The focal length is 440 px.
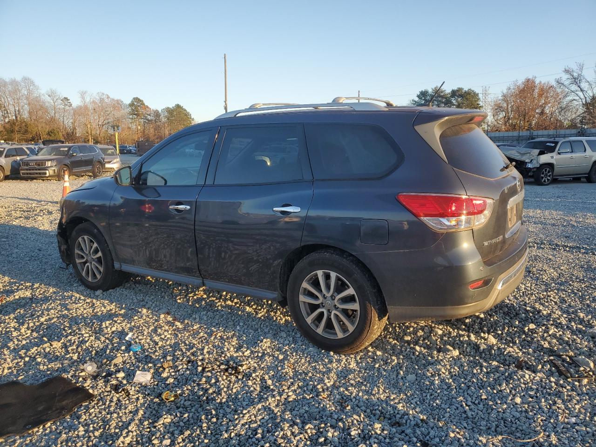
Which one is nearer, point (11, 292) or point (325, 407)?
point (325, 407)

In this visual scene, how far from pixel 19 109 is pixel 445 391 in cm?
9375

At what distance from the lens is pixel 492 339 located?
3504 mm

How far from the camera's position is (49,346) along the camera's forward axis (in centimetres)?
354

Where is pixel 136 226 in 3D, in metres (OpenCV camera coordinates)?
(-1.62, 0.03, 4.38)

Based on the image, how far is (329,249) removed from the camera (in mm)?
3318

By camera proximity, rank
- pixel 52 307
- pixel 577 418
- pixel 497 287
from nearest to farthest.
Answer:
pixel 577 418, pixel 497 287, pixel 52 307

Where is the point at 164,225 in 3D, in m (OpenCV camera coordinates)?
(-1.26, 0.02, 4.15)

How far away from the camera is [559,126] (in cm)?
5797

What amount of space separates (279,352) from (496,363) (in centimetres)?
161

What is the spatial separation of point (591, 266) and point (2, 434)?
20.0ft

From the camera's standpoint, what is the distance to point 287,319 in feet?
13.4

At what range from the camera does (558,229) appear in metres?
7.78

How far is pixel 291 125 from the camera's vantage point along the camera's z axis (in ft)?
12.0

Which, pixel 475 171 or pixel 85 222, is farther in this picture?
pixel 85 222

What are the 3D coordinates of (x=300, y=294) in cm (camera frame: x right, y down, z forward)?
(2, 57, 347)

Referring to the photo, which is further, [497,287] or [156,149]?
[156,149]

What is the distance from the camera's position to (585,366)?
10.2 feet

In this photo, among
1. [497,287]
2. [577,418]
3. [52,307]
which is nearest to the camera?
[577,418]

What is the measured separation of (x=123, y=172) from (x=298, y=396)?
120 inches

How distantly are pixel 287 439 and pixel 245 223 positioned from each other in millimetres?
1739

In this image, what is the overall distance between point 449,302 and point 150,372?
7.11ft

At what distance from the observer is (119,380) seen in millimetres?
3066
